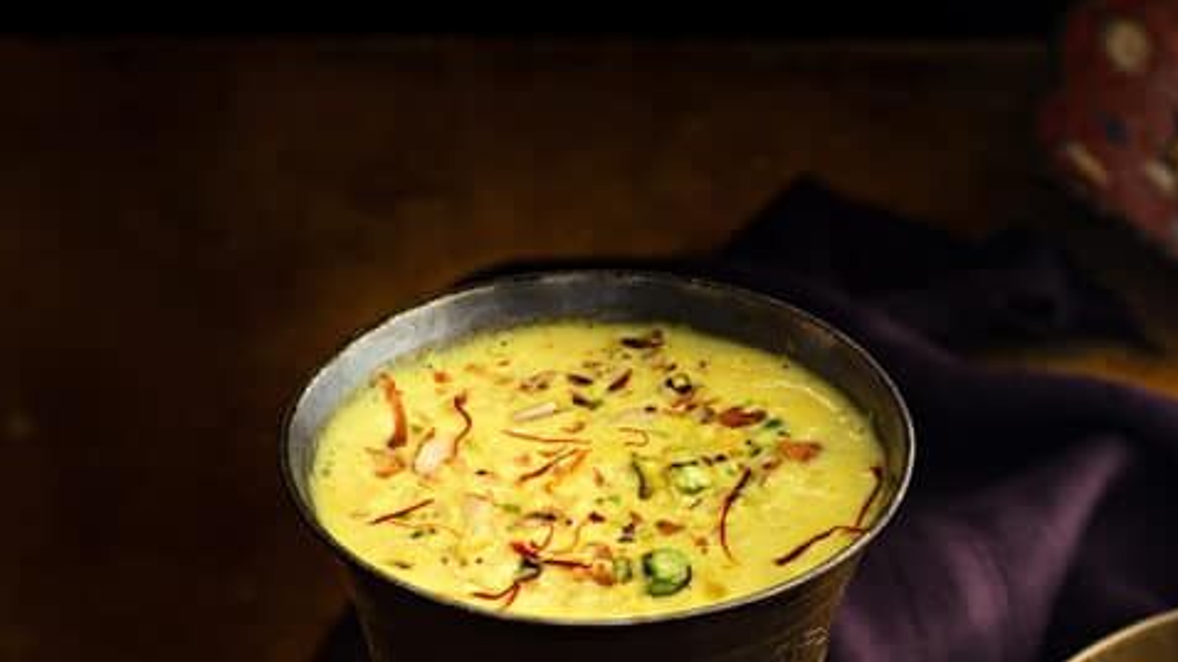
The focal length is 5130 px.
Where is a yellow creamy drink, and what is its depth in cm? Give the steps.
Location: (598, 470)
Edge pixels: (312, 475), (880, 465)
Span in pixels = √((880 - 312)² + (475 - 465)²) = 568 px
True span ≈ 6.8 cm
Depth = focal length × true span / span in pixels = 5130 × 6.8 / 568 = 61.4 cm
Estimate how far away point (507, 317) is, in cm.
64.5
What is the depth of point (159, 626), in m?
0.884
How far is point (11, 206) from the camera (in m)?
0.995
